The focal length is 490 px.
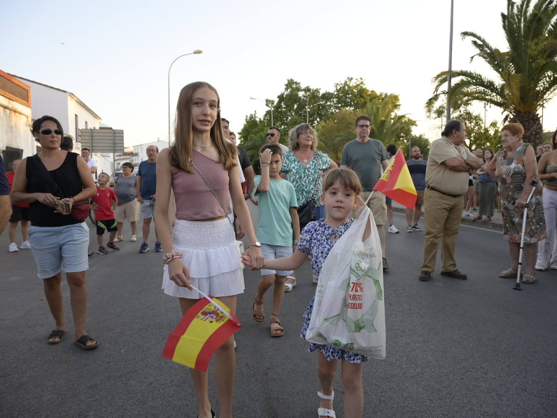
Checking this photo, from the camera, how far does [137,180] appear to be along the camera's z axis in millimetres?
9535

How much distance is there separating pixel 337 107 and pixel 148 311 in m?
59.1

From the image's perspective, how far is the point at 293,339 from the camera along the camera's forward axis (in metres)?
4.36

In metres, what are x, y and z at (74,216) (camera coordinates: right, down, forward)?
(-1.75, 0.06, 4.24)

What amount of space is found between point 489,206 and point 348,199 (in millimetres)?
11992

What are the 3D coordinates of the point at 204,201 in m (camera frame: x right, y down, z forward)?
(-0.42, -0.04, 2.81)

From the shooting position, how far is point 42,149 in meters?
4.33

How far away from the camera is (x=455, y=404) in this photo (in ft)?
10.3

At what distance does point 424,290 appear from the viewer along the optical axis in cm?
598

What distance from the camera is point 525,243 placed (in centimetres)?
655

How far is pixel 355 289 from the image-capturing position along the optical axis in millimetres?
2502

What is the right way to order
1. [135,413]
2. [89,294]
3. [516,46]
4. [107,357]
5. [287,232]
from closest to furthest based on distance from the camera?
[135,413] < [107,357] < [287,232] < [89,294] < [516,46]

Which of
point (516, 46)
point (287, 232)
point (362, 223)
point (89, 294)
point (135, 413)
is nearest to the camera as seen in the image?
point (362, 223)

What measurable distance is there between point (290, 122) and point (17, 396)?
57.4 meters

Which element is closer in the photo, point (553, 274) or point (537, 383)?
point (537, 383)

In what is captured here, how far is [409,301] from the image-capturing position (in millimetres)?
5525

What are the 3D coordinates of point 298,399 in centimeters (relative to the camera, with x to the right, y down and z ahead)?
(13, 125, 323)

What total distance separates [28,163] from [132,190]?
21.0 feet

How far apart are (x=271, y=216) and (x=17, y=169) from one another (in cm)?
229

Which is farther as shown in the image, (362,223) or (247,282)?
(247,282)

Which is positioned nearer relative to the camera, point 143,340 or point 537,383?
point 537,383

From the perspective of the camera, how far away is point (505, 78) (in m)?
17.5

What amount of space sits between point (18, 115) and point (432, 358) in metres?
22.9
